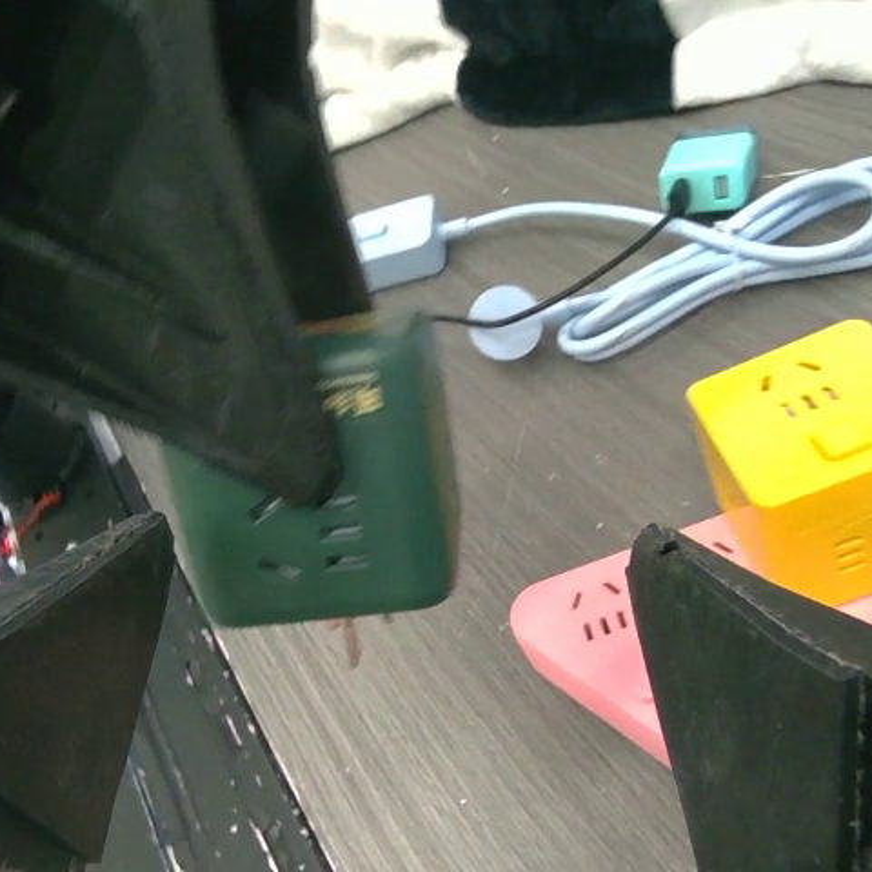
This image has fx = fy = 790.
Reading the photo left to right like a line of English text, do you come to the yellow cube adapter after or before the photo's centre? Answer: After
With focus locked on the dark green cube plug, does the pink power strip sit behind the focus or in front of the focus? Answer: Behind the focus
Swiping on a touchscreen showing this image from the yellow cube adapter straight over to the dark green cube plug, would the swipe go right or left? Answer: Left
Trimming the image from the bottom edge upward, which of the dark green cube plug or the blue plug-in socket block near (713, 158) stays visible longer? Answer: The blue plug-in socket block
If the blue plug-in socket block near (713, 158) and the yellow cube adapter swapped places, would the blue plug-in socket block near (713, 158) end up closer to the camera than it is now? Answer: Yes
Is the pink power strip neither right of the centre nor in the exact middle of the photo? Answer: No
